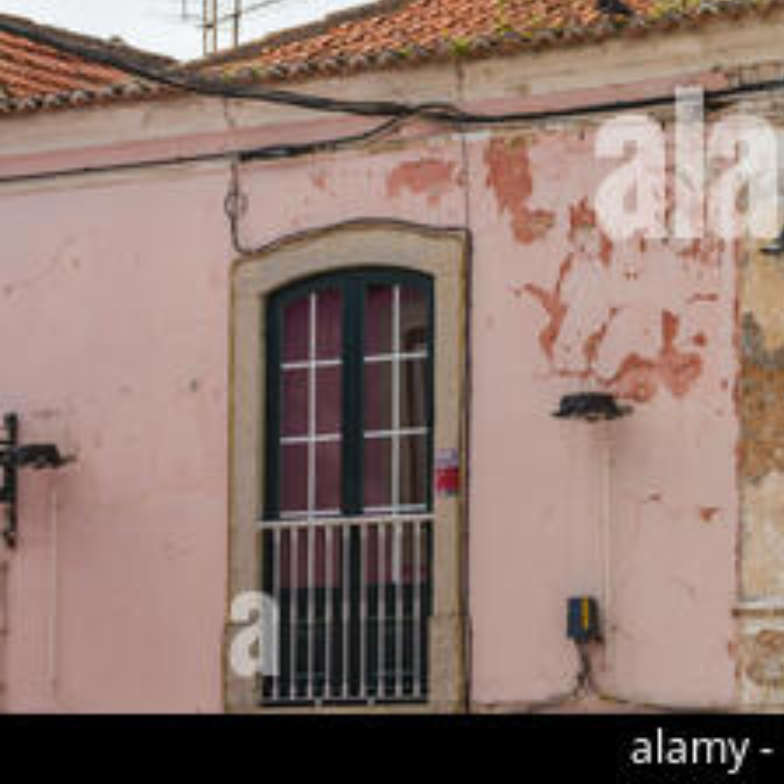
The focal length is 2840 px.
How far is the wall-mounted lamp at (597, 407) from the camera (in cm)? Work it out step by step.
Edge pixels: (552, 410), (633, 410)
True span ≈ 36.9 cm
Span in the image = 633 − 552 = 81 px
Depth = focal length × true span / span in the image = 2840 × 36.9 / 81 = 1293.8 cm
